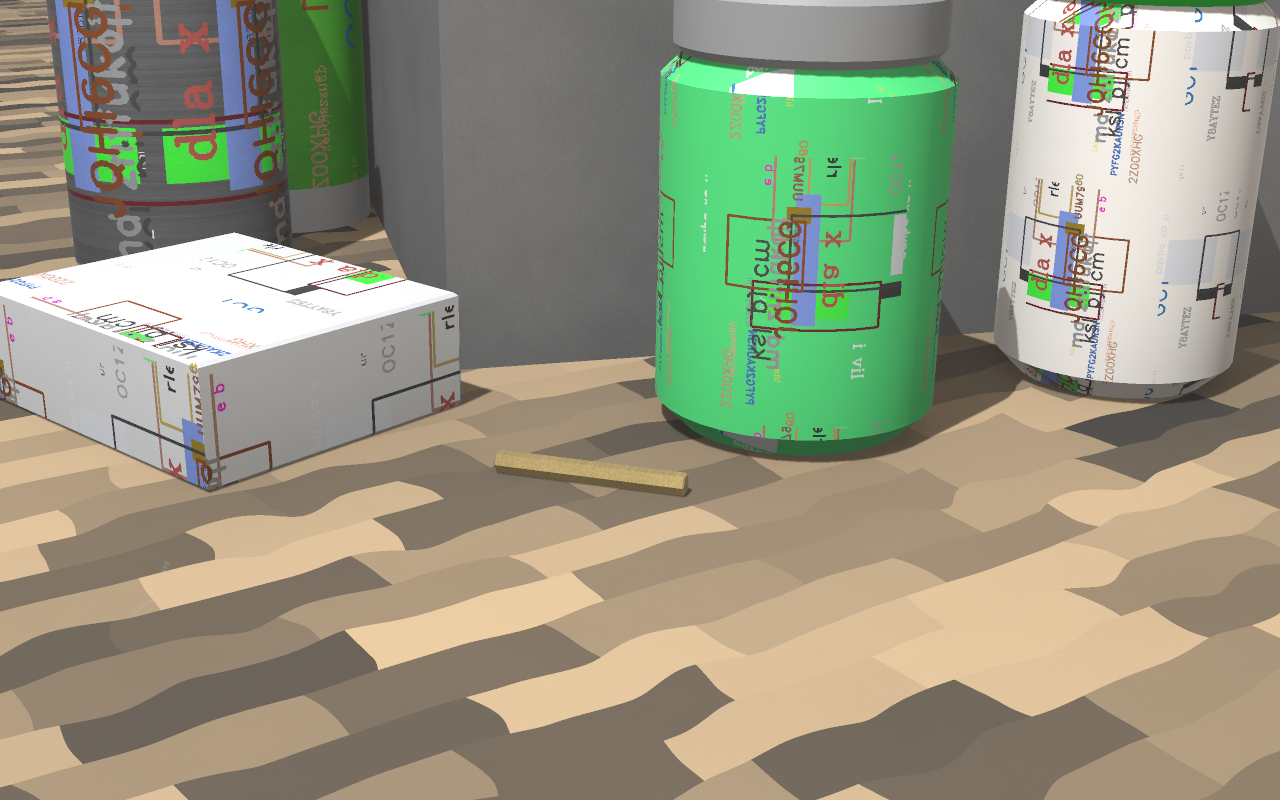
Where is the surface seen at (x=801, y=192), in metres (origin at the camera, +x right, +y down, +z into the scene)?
(0.034, -0.043, 0.327)

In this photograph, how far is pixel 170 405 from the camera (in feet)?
1.082

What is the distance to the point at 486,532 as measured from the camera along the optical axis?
31.3 centimetres

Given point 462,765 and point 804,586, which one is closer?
point 462,765

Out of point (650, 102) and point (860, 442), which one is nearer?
point (860, 442)

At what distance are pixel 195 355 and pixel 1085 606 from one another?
0.601 feet

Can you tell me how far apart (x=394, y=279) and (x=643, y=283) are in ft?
0.221

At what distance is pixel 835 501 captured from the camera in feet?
1.081

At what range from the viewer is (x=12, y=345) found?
14.52 inches

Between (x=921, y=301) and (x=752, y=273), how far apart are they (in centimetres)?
4.0

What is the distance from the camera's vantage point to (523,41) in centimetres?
38.2

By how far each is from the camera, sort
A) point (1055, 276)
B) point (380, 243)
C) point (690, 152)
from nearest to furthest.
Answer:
point (690, 152) → point (1055, 276) → point (380, 243)

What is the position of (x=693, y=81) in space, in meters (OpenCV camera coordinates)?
(0.011, -0.067, 0.333)

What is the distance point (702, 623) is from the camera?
27.8 cm

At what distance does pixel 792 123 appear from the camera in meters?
0.323

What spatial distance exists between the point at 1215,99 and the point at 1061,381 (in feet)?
0.253

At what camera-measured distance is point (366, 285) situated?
1.233ft

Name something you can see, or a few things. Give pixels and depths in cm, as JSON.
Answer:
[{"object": "jar", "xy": [803, 219], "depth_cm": 32.9}, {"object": "box", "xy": [227, 354], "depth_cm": 32.6}]
